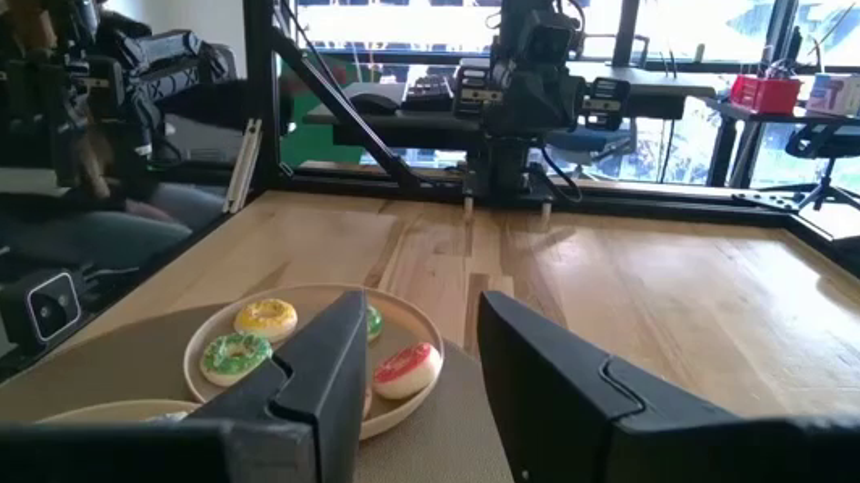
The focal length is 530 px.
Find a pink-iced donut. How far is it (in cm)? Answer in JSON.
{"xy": [406, 373], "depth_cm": 34.1}
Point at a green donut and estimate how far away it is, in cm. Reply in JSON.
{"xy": [236, 351], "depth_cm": 37.4}
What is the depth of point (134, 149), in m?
0.864
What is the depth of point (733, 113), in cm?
207.1
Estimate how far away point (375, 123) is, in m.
1.001
